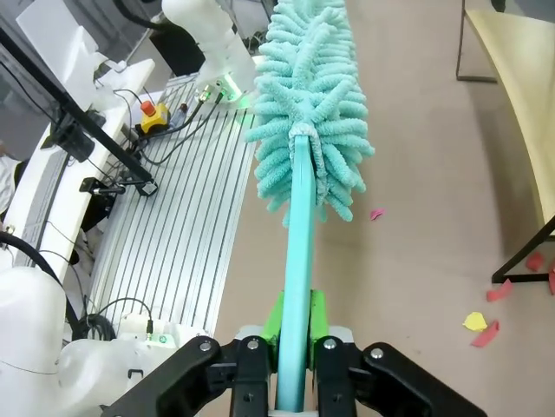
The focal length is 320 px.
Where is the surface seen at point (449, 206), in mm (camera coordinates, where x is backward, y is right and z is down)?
(-388, 249, -15)

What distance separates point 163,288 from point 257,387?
542mm

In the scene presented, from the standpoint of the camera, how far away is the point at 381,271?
39.9 centimetres

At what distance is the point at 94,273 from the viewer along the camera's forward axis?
2.289ft

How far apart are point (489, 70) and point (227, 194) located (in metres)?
0.548

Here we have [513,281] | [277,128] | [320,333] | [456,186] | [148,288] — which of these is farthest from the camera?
[148,288]

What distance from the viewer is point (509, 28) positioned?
0.268 meters

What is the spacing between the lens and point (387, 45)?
1.831 ft

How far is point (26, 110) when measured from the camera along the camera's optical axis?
6.939 ft

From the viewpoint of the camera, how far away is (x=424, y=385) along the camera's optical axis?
0.077m

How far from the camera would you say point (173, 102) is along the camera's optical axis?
32.87 inches

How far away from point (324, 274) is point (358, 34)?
0.530 metres

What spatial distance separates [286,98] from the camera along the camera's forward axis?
150 millimetres

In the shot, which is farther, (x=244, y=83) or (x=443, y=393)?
(x=244, y=83)

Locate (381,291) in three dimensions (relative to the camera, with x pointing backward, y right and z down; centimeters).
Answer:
(-38.8, 14.7, 9.6)

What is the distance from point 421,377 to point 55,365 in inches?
15.27

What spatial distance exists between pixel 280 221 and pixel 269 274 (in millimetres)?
85

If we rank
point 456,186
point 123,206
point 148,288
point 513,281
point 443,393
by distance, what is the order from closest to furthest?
point 443,393 → point 513,281 → point 456,186 → point 148,288 → point 123,206

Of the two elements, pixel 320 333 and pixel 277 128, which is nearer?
pixel 320 333

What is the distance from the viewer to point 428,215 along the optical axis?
398 mm

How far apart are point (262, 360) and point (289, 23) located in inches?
7.75

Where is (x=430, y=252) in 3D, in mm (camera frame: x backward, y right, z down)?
(-378, 212, 46)

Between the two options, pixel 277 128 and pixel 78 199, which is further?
pixel 78 199
